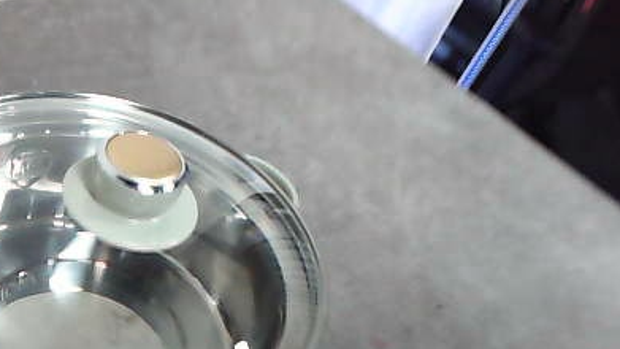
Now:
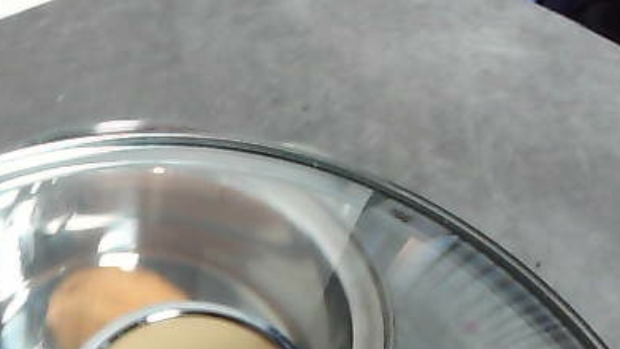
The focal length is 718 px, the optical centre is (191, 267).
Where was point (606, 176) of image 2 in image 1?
[505, 245]
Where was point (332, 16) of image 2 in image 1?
[291, 64]
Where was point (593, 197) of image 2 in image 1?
[492, 260]
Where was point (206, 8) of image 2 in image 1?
[180, 33]
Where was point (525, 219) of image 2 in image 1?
[433, 267]
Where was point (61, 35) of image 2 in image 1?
[42, 27]
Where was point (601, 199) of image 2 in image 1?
[499, 262]
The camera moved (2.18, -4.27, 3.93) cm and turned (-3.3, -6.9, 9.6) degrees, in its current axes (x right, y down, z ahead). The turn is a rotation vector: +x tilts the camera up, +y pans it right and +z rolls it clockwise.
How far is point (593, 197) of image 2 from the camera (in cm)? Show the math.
In image 1: (492, 260)
Lens distortion: small
With the camera's turn undone = (492, 260) rotated by (3.3, 6.9, -9.6) degrees = (591, 156)
Parallax in y = 156 - 197 = -41 px
Pixels from centre = 156 - 267 = -111 px
Depth = (focal length * move down - pixels from centre * move ahead) / parallax = (718 * (-4.27) - (-111) * 3.93) / (-41) = (-3065.86 - (-436.23)) / (-41) = -2629.63 / (-41) = 64.1 cm
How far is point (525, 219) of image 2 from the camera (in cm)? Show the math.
In image 1: (433, 267)
Lens distortion: small
With the camera's turn undone = (433, 267) rotated by (3.3, 6.9, -9.6) degrees = (527, 175)
Parallax in y = 175 - 219 = -44 px
Pixels from centre = 175 - 267 = -92 px
Depth = (focal length * move down - pixels from centre * move ahead) / parallax = (718 * (-4.27) - (-92) * 3.93) / (-44) = (-3065.86 - (-361.56)) / (-44) = -2704.3 / (-44) = 61.5 cm
